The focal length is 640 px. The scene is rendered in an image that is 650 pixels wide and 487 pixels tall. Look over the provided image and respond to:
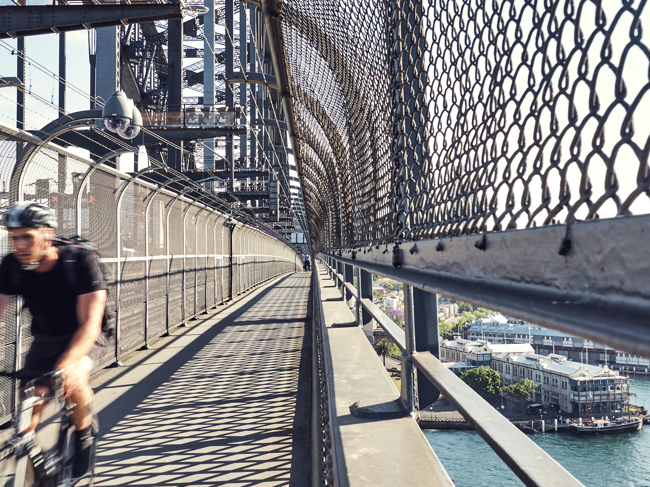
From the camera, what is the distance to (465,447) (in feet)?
74.0

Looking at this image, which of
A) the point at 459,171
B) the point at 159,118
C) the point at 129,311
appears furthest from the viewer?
the point at 159,118

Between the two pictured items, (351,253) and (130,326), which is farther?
(130,326)

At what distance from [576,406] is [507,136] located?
348 inches

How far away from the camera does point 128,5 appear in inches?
441

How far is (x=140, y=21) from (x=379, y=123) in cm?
861

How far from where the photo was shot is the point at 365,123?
5.64 metres

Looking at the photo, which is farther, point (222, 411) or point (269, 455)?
point (222, 411)

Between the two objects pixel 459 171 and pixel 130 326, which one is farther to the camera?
pixel 130 326

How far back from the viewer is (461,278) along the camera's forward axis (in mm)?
1649

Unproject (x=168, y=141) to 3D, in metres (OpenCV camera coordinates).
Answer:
(-5.07, -3.30, 20.03)

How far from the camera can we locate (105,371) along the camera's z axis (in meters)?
9.12

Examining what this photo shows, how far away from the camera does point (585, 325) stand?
873 millimetres

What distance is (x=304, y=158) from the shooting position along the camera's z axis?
14.4 meters

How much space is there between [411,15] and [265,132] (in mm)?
19144

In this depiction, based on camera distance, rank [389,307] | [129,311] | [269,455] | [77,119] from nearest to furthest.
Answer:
[269,455] < [77,119] < [129,311] < [389,307]

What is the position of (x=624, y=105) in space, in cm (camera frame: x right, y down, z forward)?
(49, -23, 109)

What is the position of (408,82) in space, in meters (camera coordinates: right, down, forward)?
(0.39, -0.77, 3.05)

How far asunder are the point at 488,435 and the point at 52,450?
2.87 meters

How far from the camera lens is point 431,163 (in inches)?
111

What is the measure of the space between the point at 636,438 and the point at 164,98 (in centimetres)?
2866

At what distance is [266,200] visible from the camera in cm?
4425

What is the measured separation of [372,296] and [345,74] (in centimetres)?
263
